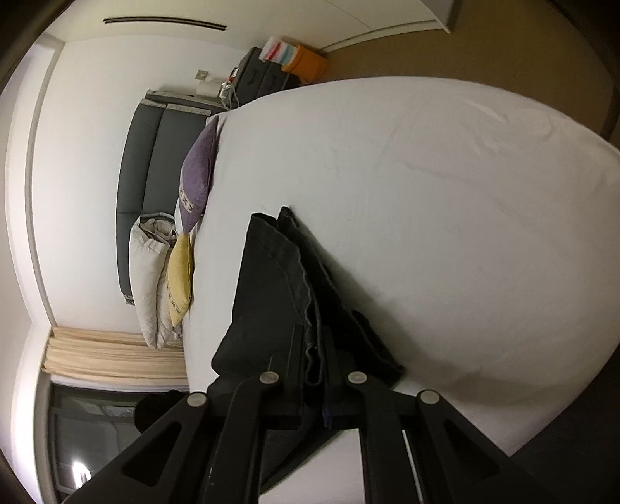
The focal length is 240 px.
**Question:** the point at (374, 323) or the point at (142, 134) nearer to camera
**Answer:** The point at (374, 323).

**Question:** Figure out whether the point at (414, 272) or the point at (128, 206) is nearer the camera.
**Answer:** The point at (414, 272).

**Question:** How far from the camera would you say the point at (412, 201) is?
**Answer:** 12.7 cm.

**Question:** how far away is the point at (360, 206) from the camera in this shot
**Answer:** 16.5 cm.

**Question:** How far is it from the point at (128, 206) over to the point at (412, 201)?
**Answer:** 223.5 cm.

